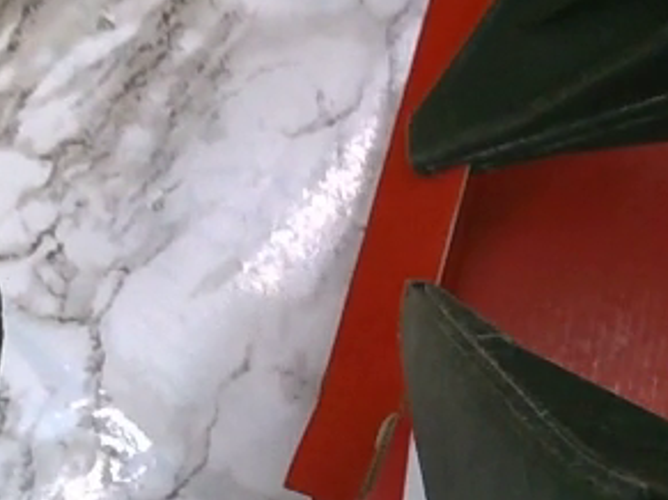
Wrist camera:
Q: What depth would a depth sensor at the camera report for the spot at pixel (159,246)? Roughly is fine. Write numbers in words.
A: twenty-nine centimetres
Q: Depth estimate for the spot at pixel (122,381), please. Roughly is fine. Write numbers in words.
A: twenty-eight centimetres
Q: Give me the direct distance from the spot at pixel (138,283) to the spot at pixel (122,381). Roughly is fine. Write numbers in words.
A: three centimetres
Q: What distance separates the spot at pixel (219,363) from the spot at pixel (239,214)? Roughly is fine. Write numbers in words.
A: five centimetres
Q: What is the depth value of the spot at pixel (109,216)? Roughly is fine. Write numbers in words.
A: twenty-nine centimetres
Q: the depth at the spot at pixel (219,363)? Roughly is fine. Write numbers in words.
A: twenty-eight centimetres
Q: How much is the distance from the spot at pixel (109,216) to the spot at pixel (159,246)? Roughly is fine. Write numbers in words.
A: two centimetres
